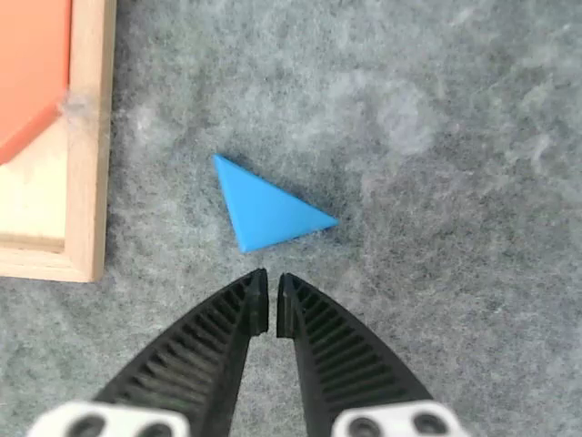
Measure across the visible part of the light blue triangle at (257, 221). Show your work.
True size ≈ 2.4 cm
Opposite edges: (242, 250), (276, 187)
Size in the image = sqrt((276 - 242)^2 + (250 - 187)^2) = 72 px
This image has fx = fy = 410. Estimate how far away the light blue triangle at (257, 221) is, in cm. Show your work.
Depth = focal length * true size / size in the image = 410 * 2.4 / 72 = 13.7 cm
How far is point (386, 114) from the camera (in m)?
0.140
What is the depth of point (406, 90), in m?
0.139
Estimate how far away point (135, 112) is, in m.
0.138
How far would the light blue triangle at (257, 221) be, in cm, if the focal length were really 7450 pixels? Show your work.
Depth = focal length * true size / size in the image = 7450 * 2.4 / 72 = 248.3 cm
